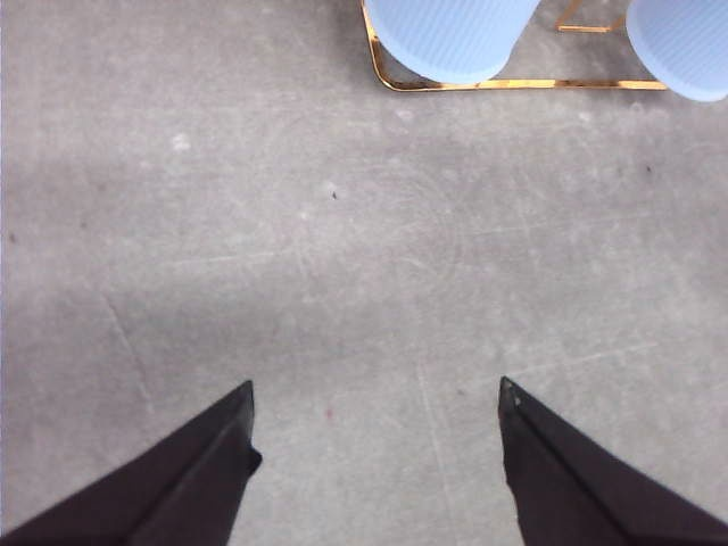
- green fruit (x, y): Not in frame.
- the surface at (x=256, y=369) ↔ the cup at (x=449, y=34) distance (cm): 18.0
